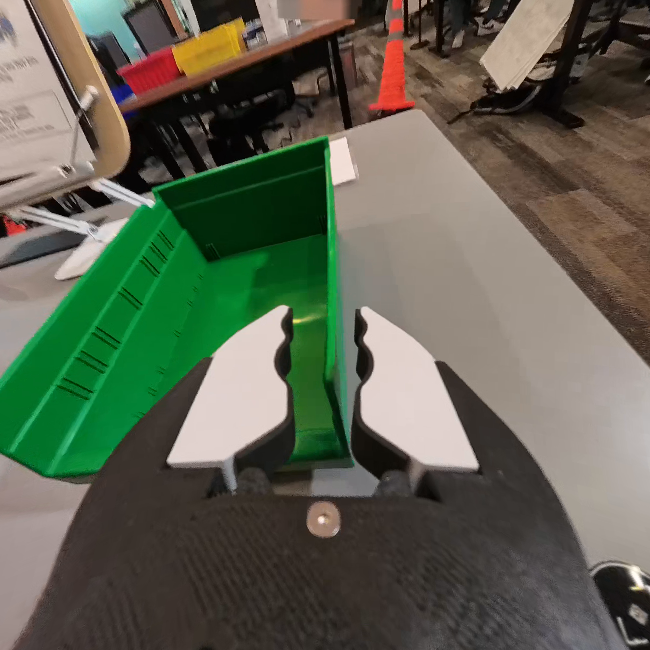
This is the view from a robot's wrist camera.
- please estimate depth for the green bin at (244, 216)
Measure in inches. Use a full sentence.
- The distance from the camera to the green bin at (244, 216) is 13 inches.
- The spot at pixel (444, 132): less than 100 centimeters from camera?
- nope
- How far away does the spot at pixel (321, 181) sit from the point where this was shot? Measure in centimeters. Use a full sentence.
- The range from the camera to the spot at pixel (321, 181) is 31 centimeters.
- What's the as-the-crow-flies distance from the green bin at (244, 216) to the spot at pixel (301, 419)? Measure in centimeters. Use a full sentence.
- The spot at pixel (301, 419) lies at a distance from the green bin at (244, 216) of about 25 centimeters.
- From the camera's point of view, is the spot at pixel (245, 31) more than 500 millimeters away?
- yep
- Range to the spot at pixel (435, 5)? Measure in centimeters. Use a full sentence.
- From the lens, the spot at pixel (435, 5) is about 321 centimeters away.
